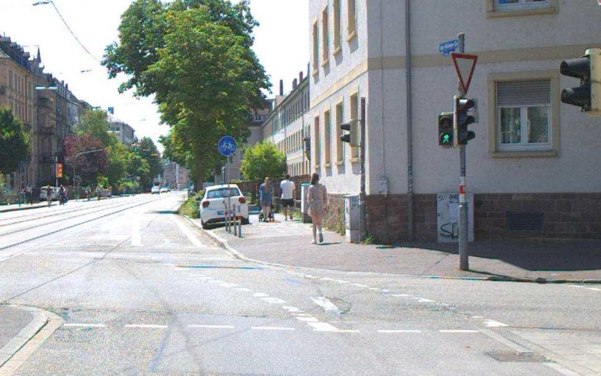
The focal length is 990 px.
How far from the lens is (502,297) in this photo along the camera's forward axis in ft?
45.4

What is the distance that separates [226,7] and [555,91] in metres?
43.1

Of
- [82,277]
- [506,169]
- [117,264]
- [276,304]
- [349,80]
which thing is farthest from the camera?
[349,80]

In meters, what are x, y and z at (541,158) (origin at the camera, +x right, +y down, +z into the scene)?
(5.31, -0.61, 22.58)

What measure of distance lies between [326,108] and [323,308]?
18897 millimetres

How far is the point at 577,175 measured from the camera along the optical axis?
22348 millimetres

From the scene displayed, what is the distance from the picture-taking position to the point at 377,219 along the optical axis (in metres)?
23.5

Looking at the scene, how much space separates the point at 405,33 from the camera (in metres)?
23.3

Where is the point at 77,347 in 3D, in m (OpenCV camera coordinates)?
(-2.15, 1.47, 9.45)

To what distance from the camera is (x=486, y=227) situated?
22902mm

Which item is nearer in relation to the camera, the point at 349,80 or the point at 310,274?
the point at 310,274

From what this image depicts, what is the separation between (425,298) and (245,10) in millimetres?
51121

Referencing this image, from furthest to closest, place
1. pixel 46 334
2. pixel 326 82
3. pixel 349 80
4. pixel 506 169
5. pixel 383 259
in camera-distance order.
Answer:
pixel 326 82, pixel 349 80, pixel 506 169, pixel 383 259, pixel 46 334

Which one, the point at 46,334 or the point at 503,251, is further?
the point at 503,251

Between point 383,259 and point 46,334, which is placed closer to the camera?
point 46,334

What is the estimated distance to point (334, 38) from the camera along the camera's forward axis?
28991 mm

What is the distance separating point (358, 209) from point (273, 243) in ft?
9.91

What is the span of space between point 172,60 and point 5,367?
44.4 m

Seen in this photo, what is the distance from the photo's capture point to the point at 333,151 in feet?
98.0

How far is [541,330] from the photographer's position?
11186 millimetres

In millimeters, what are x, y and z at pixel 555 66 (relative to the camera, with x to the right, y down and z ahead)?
(5564, -2538, 22420)

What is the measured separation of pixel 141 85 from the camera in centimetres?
6515

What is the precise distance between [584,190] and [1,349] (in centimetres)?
1602
